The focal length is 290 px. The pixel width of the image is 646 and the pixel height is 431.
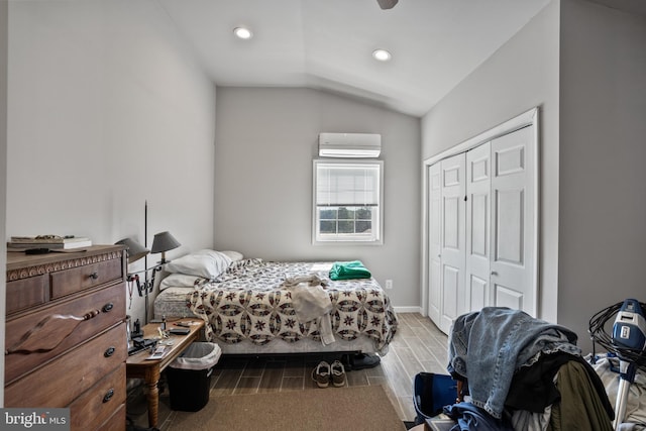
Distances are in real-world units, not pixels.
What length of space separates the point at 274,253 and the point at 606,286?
3425mm

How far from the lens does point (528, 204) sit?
2078 mm

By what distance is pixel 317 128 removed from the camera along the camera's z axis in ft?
13.7

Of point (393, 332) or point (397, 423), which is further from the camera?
point (393, 332)

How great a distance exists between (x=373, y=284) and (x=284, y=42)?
8.99 feet

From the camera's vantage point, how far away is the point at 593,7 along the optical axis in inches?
71.5

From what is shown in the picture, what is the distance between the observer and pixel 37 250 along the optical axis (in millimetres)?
1170

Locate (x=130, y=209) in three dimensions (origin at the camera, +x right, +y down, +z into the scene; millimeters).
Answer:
(-1476, -46, 2213)

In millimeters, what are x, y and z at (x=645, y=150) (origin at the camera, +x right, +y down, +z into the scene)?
(2010, -403, 1797)

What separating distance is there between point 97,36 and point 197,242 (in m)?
2.22

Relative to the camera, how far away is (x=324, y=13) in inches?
102

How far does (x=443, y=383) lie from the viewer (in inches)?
77.0

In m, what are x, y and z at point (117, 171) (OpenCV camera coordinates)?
(-1.47, -0.32, 2.06)

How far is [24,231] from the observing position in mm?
1384

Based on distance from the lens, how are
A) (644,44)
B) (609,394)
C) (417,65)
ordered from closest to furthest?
(609,394)
(644,44)
(417,65)

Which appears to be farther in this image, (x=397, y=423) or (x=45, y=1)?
(x=397, y=423)

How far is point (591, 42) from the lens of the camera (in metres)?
1.81

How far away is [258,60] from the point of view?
3473 mm

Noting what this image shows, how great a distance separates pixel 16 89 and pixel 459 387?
264 centimetres

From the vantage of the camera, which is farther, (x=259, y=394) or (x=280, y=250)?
(x=280, y=250)

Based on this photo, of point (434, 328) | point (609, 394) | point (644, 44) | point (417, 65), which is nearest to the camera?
point (609, 394)

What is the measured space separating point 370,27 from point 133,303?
3104 millimetres

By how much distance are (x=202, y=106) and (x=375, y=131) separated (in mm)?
2371
